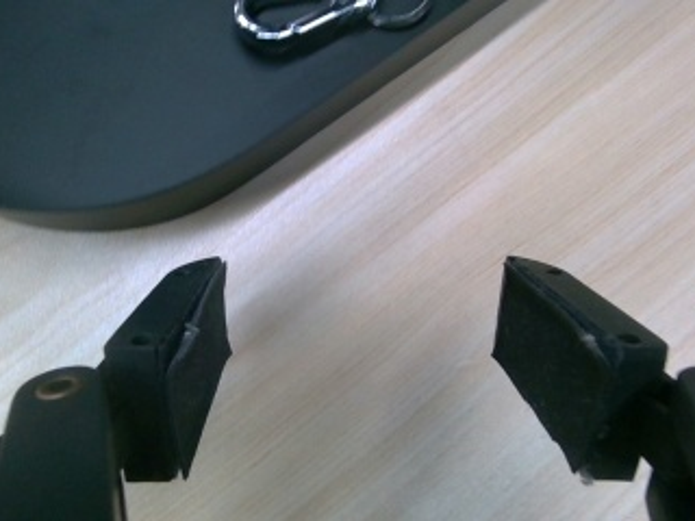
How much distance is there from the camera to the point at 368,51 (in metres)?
0.152

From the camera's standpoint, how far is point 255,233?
0.461 ft

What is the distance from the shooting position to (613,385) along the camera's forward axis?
0.229 feet

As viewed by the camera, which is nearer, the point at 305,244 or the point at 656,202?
the point at 305,244

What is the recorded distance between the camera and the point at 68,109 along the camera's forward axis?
0.443ft

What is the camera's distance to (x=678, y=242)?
16.5cm

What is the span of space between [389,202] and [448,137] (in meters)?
0.030

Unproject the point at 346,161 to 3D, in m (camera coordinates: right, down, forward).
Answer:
(-0.001, -0.031, 0.148)

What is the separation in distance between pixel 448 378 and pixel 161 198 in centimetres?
9.8

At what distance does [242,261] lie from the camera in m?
0.139

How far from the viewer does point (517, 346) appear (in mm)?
94

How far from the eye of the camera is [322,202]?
0.145 m

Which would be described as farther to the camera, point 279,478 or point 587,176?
point 587,176

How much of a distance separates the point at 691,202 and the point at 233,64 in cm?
16.0

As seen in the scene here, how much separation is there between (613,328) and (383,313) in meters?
0.078

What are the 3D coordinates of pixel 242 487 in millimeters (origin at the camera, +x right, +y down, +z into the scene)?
(-30, 65, 133)

